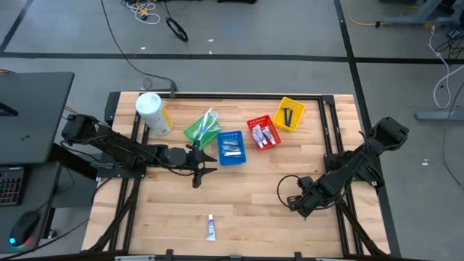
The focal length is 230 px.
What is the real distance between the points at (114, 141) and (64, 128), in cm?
13.9
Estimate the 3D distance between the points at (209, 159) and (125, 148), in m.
0.313
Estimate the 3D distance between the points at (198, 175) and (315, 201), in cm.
41.3
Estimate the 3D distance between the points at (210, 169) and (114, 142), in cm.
35.1
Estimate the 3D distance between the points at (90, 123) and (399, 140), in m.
0.936
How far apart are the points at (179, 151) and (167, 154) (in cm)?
4.1
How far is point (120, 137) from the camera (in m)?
0.737
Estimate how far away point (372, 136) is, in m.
0.685
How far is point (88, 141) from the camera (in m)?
0.694
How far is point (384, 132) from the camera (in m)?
0.685
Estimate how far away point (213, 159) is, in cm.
92.4
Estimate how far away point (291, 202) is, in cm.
87.7
